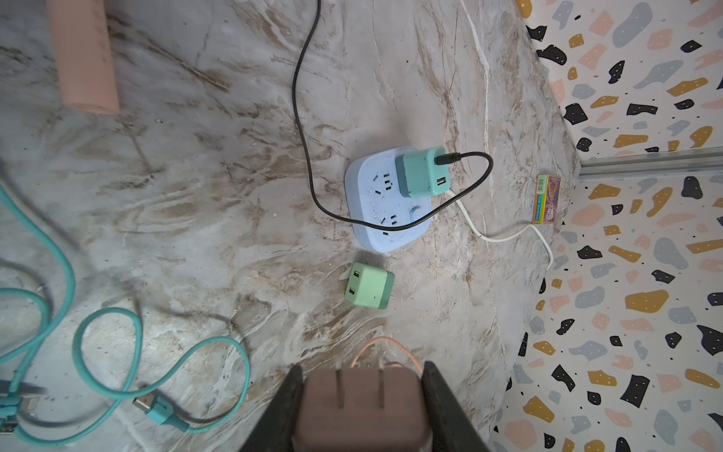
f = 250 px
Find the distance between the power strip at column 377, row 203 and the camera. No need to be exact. 257 mm
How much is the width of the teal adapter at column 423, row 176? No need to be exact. 48 mm
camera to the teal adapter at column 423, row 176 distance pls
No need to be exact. 235 mm
